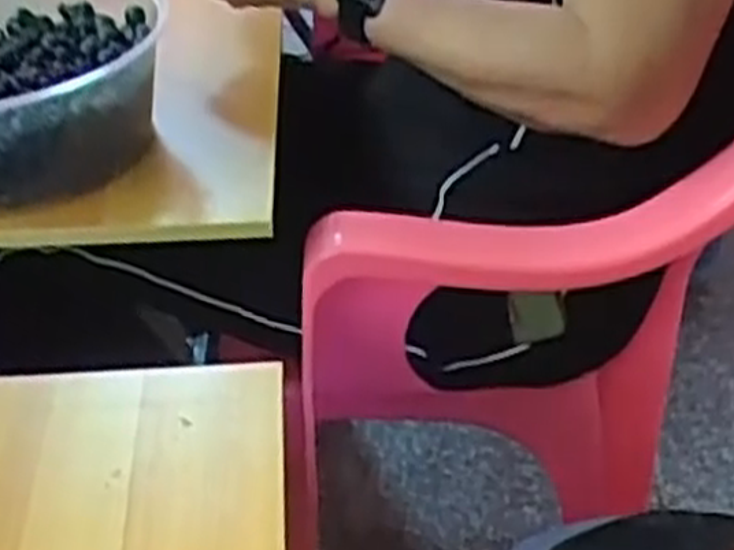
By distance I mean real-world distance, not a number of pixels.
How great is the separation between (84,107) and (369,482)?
64.5 cm

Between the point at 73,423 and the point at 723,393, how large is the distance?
0.93 m

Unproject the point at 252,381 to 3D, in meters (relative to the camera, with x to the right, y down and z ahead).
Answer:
(-0.060, 0.055, 0.563)

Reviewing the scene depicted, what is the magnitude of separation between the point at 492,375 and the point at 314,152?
0.835 feet

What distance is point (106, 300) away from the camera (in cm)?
116.0

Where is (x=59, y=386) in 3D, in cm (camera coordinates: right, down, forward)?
(-16.2, 5.9, 56.1)

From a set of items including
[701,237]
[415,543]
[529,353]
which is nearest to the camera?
[701,237]

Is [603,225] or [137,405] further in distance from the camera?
[603,225]

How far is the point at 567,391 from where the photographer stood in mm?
876

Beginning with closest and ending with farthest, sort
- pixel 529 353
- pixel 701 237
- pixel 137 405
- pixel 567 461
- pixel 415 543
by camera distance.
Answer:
pixel 137 405 < pixel 701 237 < pixel 529 353 < pixel 567 461 < pixel 415 543

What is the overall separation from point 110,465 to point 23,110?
0.26m

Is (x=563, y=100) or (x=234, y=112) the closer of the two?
(x=563, y=100)

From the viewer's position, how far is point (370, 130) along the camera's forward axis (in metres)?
0.89

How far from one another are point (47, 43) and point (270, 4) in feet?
0.56

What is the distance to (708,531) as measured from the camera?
0.72m

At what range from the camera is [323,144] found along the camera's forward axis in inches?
36.84

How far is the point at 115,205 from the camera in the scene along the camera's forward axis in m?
0.68

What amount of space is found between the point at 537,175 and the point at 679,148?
0.10 metres

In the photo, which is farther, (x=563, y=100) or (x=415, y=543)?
(x=415, y=543)

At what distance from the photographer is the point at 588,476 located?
3.236 ft

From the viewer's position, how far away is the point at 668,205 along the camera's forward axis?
73.7 cm

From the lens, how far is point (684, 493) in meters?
1.17

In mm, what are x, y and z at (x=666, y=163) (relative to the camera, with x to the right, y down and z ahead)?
(212, -78, 795)
